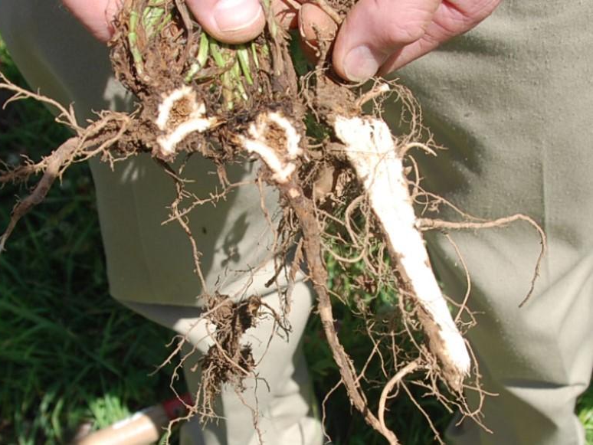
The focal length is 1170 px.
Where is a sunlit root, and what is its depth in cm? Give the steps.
Pixel: (404, 237)
Opposite edges: (355, 117), (461, 386)
Apparent size = sqrt((461 - 355)^2 + (386 - 117)^2) = 289 px
True size ≈ 10.8 cm
Depth = focal length * true size / apparent size = 1170 * 10.8 / 289 = 43.7 cm
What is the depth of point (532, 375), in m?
0.528
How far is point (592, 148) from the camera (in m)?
0.470
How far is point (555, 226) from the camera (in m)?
0.493
